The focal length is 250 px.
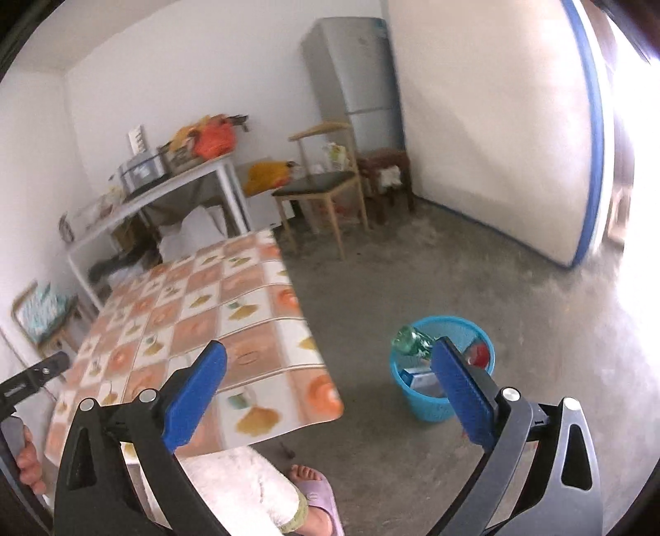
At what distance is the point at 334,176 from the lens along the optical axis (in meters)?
1.376

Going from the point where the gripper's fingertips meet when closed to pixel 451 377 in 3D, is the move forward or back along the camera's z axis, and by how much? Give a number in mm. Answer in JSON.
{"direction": "back", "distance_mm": 45}

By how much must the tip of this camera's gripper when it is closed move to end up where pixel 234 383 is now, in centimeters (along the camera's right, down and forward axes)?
(-11.3, 9.7, 14.1)

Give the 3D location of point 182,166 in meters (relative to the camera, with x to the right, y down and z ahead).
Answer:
(-0.661, -0.485, 0.959)

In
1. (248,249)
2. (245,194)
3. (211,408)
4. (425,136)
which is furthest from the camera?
(245,194)

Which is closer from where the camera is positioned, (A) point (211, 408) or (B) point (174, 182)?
(A) point (211, 408)

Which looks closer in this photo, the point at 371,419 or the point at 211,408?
the point at 211,408

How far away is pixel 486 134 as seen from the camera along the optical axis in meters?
1.010

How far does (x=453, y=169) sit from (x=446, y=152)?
0.125m

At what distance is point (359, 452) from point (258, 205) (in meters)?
1.806

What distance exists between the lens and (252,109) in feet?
6.266

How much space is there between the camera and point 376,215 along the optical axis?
63.02 inches

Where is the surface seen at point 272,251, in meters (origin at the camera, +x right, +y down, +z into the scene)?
(-0.126, -0.048, 0.575)

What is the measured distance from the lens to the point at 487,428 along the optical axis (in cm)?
5.4

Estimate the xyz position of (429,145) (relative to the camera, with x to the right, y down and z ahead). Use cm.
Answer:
(70.5, -87.1, 149.2)

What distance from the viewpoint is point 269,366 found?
0.285 metres

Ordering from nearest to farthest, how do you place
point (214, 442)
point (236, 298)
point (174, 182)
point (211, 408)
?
point (214, 442) → point (211, 408) → point (236, 298) → point (174, 182)

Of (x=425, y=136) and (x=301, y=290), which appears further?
(x=425, y=136)

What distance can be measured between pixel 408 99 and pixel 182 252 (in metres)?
1.924

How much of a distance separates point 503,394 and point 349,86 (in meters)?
2.066

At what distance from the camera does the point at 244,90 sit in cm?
178.8

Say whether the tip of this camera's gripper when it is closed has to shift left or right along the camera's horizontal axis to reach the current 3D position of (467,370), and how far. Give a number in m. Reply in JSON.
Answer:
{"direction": "right", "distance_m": 0.051}

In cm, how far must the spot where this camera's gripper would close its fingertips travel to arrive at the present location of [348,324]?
86.6

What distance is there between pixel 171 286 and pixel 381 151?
151.6 cm

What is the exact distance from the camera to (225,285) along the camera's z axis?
489 millimetres

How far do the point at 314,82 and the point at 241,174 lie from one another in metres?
1.123

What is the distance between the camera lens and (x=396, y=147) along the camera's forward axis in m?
1.891
